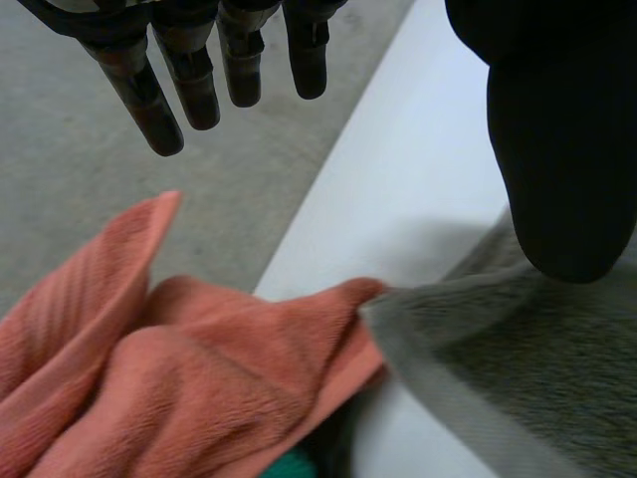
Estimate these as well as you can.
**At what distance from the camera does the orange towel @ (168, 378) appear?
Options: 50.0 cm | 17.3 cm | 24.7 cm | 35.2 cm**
17.3 cm

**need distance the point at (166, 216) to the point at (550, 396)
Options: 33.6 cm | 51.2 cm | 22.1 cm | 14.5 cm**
22.1 cm

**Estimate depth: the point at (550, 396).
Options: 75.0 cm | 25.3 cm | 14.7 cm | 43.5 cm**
14.7 cm

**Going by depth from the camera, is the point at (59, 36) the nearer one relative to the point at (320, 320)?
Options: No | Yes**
No

